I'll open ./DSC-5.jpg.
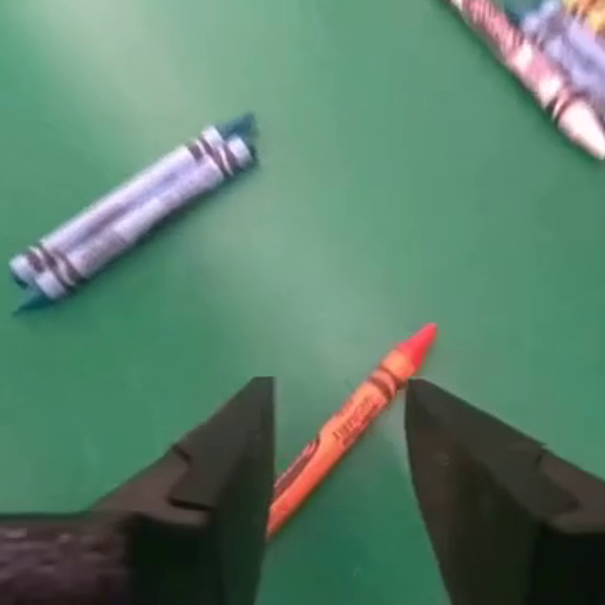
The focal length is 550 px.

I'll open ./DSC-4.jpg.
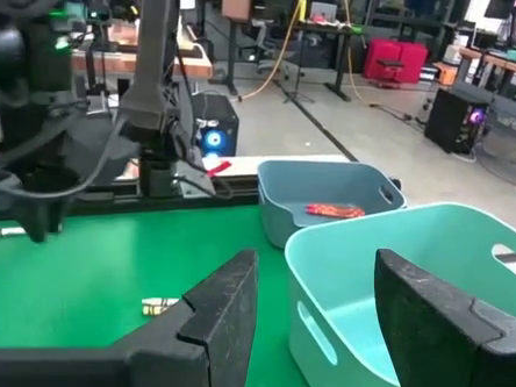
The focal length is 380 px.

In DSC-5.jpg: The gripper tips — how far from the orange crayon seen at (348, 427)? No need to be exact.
43 millimeters
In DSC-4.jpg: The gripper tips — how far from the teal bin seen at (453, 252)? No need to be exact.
419 millimeters
